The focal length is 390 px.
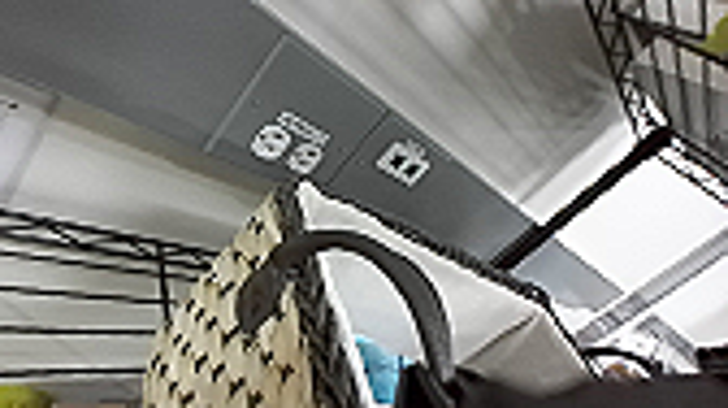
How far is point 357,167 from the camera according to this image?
41.3cm

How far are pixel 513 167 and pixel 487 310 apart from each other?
280mm

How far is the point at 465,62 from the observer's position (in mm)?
438

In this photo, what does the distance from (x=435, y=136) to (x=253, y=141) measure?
0.247m

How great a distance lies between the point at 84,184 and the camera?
353 mm

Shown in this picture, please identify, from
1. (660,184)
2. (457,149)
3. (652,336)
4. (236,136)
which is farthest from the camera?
(652,336)

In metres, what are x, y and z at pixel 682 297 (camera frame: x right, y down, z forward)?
(1.591, 0.405, 1.897)

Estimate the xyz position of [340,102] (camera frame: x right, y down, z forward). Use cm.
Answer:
(-1.7, -10.3, 35.6)

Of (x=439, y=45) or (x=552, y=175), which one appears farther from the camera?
(x=552, y=175)

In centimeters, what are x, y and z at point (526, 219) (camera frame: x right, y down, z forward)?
(27.9, 0.7, 64.6)

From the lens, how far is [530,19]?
431 mm

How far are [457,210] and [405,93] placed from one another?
0.193 metres

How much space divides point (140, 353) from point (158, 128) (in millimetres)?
390

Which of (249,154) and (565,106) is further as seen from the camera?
(565,106)

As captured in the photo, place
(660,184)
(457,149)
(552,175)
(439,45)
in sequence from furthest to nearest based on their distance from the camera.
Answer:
(660,184) → (552,175) → (457,149) → (439,45)

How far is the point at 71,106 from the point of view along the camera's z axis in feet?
1.007

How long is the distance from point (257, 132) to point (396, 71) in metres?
0.167

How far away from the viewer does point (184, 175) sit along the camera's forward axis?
39.0 cm

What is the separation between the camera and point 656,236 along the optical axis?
109.3cm

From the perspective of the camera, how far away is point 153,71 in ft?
0.923

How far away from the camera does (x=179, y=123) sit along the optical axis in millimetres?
312

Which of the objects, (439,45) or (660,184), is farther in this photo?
(660,184)

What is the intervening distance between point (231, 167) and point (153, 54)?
14.7cm
